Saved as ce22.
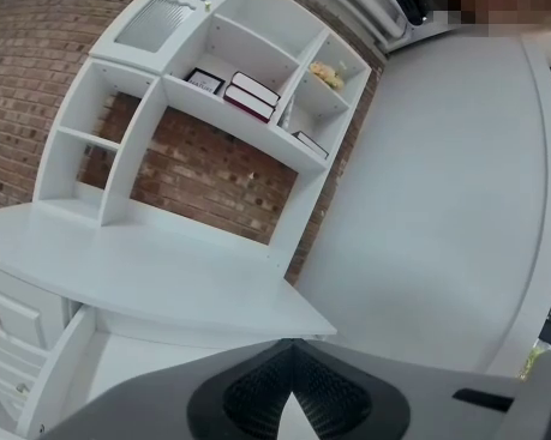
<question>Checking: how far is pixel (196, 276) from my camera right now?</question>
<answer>roughly 45.3 cm</answer>
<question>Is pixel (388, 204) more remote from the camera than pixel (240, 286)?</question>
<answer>yes</answer>
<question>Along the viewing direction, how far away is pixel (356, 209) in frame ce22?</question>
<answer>roughly 95.3 cm</answer>
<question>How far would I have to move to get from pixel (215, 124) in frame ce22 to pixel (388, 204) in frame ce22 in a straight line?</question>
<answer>roughly 87.2 cm</answer>
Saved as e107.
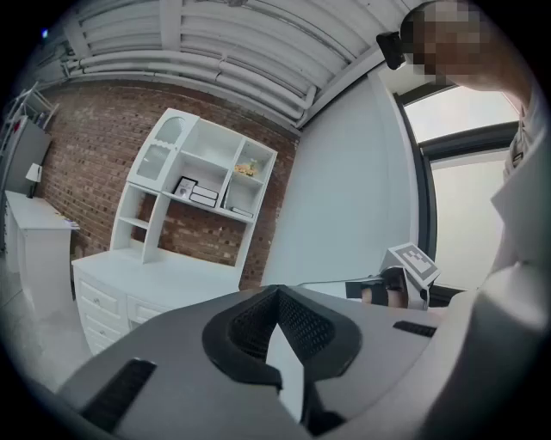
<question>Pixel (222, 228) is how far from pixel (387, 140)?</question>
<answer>roughly 139.0 cm</answer>
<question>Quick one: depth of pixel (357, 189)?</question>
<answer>roughly 68.0 cm</answer>
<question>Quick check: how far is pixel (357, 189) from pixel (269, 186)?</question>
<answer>roughly 86.6 cm</answer>
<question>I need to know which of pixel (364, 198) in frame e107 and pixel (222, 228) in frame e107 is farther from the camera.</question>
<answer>pixel (222, 228) in frame e107</answer>
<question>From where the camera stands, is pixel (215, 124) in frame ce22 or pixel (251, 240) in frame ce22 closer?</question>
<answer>pixel (215, 124) in frame ce22</answer>
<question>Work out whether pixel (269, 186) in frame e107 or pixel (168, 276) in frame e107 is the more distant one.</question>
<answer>pixel (269, 186) in frame e107</answer>
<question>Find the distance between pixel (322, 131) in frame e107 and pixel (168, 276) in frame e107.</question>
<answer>roughly 178.3 cm</answer>
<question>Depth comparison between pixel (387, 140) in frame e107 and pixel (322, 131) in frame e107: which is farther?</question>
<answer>pixel (322, 131) in frame e107</answer>
